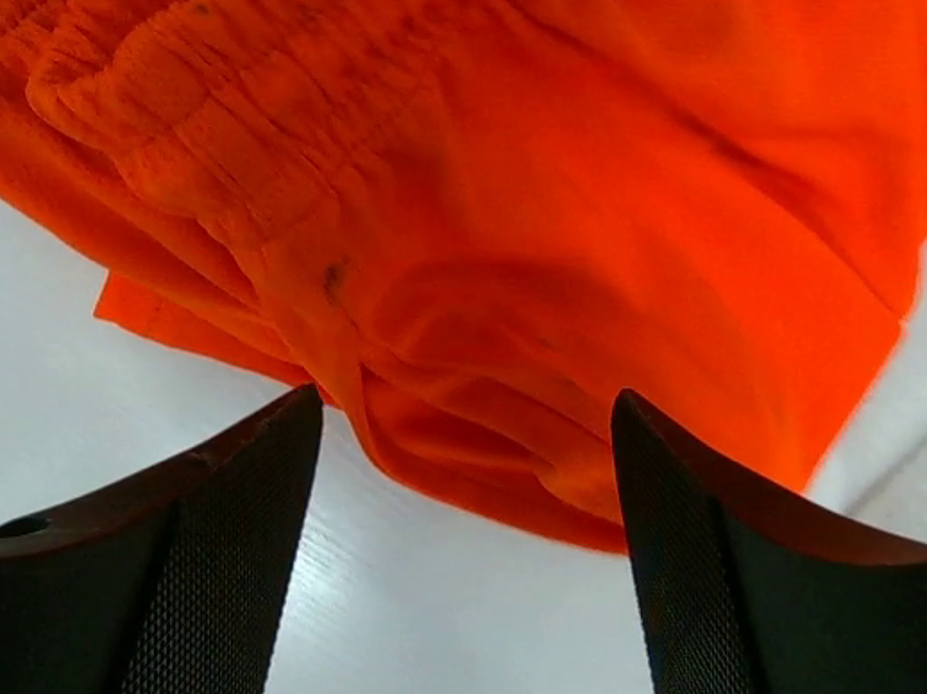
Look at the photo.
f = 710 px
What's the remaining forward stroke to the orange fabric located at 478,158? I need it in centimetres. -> 4.9 centimetres
